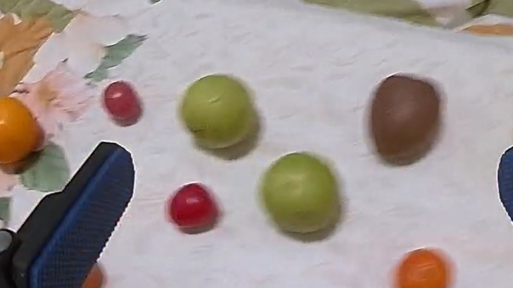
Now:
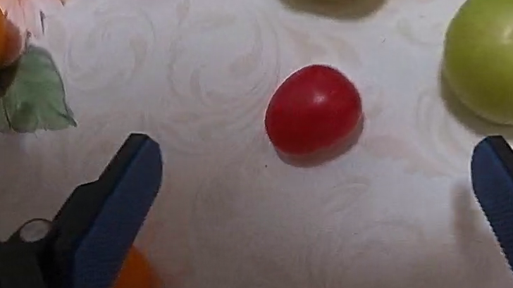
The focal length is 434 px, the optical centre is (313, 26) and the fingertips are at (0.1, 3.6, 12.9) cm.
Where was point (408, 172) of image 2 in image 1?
[238, 246]
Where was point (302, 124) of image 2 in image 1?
[183, 213]
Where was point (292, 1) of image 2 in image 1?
[197, 145]
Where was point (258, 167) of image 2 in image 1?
[163, 230]
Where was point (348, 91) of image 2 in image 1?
[212, 199]
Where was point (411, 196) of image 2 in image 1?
[236, 259]
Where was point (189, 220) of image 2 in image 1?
[124, 251]
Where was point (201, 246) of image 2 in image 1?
[127, 265]
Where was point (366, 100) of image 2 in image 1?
[225, 205]
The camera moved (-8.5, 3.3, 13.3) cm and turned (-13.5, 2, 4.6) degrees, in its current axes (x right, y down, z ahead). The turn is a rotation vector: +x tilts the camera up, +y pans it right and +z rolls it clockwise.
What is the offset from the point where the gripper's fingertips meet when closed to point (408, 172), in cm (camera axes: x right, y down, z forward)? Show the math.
In image 1: (238, 246)
Lens distortion: too large to triangulate
Estimated depth ≈ 15.0 cm
Right of the camera ≈ 3.5 cm
Down from the camera ≈ 5.4 cm
Offset = (right, down, depth) − fingertips = (3.5, 5.4, 15.0) − (0.1, 3.6, 12.9) = (3.4, 1.8, 2.1) cm
Between the fingers? no
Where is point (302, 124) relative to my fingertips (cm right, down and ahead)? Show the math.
In image 1: (183, 213)
Lens distortion: too large to triangulate
Estimated depth ≈ 14.1 cm
Right of the camera = (x − centre x) × depth / focal length = (302 − 313) × 14.1 / 434 = -0.4 cm
Down from the camera = (y − centre y) × depth / focal length = (124 − 26) × 14.1 / 434 = 3.2 cm
Offset = (right, down, depth) − fingertips = (-0.4, 3.2, 14.1) − (0.1, 3.6, 12.9) = (-0.5, -0.4, 1.2) cm
Between the fingers? maybe
